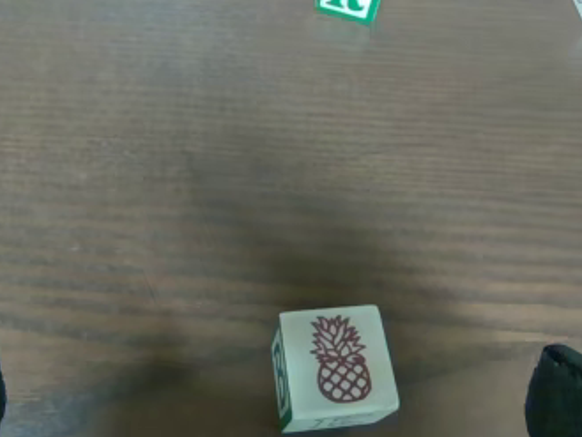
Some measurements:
In the gripper's frame, what is the left/right and up/down move toward the pineapple block at (336, 390)? Give it in centimeters. right 2.2 cm, down 5.0 cm
Along the gripper's pointing direction, how far is the fingertip plane from the pineapple block at (336, 390)? Give it in centimeters. about 4.3 cm
